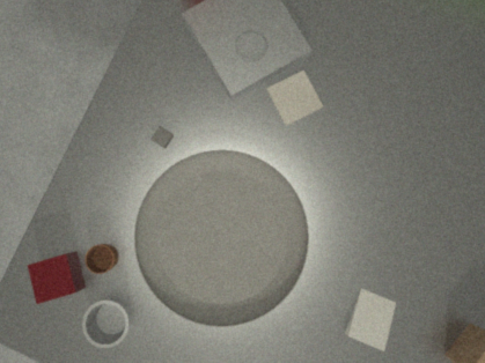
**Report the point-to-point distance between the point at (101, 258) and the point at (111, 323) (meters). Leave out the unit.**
0.080

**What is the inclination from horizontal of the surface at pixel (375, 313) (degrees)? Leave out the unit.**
18

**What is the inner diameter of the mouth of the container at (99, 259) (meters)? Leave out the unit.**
0.032

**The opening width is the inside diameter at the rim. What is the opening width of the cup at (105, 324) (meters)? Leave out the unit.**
0.047

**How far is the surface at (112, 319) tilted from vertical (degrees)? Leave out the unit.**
90

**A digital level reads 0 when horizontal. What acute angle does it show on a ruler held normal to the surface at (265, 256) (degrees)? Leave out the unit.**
90

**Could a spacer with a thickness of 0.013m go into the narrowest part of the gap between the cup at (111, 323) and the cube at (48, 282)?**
Yes.

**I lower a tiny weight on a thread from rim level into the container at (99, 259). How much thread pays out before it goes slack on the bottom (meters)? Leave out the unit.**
0.031

